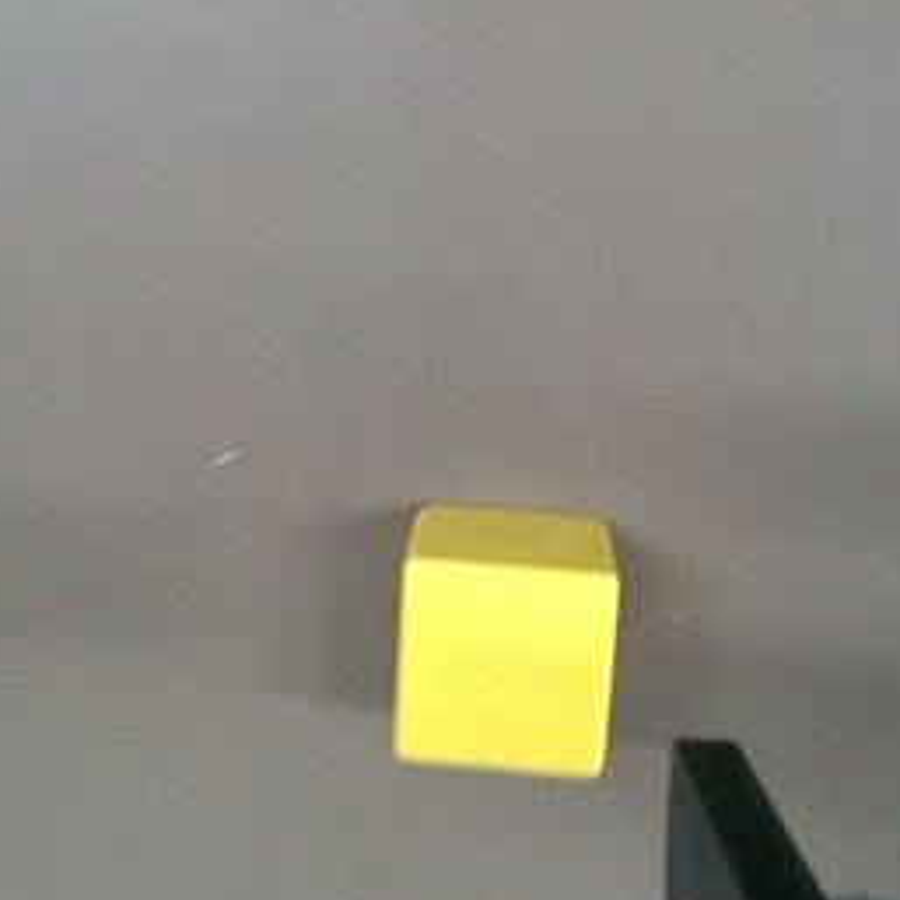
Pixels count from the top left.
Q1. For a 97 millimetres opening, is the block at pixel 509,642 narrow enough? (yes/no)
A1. yes

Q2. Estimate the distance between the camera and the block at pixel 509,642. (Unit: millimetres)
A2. 315 millimetres

